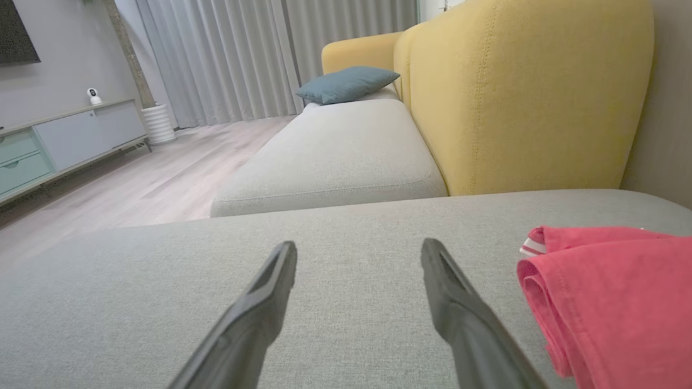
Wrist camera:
Of the surface at (310, 9) and the surface at (310, 267), the one nearer the lens is the surface at (310, 267).
The camera sees the surface at (446, 5) at a depth of 203 cm.
The camera sees the surface at (386, 217) at a depth of 44 cm.
In this image, the depth of the surface at (293, 71) is roughly 369 cm.
Looking through the camera, the surface at (320, 45) is about 359 cm away.
The distance between the lens and the surface at (149, 187) is 202 cm.
The surface at (293, 71) and the surface at (446, 5) are 207 cm apart.
Straight-line distance, the surface at (320, 45) to the surface at (149, 187): 244 cm.
